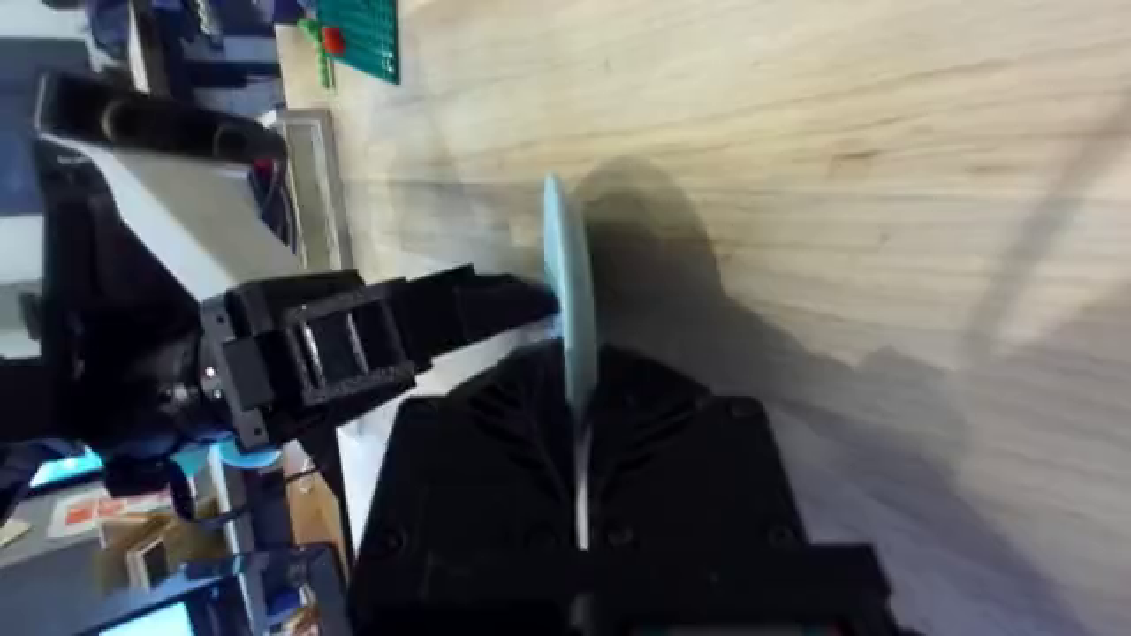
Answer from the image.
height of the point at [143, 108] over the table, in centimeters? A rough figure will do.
13 cm
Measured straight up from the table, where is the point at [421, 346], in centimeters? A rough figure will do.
6 cm
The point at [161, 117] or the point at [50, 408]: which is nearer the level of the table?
the point at [161, 117]
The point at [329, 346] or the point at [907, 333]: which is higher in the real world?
the point at [329, 346]
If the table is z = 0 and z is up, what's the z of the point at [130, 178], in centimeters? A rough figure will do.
14 cm
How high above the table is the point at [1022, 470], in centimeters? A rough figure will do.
0 cm
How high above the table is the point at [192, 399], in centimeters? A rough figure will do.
14 cm
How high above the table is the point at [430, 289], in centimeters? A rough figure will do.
5 cm
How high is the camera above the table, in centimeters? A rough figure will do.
14 cm
